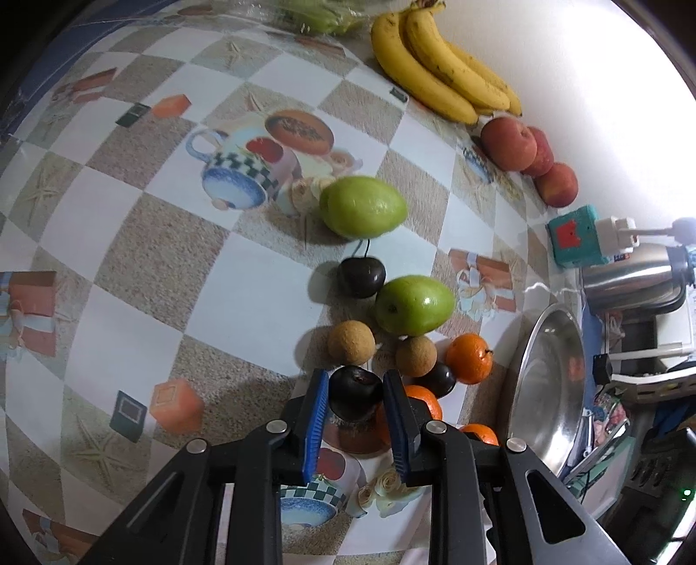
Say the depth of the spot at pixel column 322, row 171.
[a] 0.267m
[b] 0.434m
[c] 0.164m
c
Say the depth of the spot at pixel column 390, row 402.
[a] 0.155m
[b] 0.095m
b
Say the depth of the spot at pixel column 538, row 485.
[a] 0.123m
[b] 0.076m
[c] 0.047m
c
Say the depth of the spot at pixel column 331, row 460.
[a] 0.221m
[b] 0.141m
b
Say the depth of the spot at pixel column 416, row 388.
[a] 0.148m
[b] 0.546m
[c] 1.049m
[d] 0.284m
a
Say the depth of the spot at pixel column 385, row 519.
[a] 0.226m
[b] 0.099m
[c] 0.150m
c
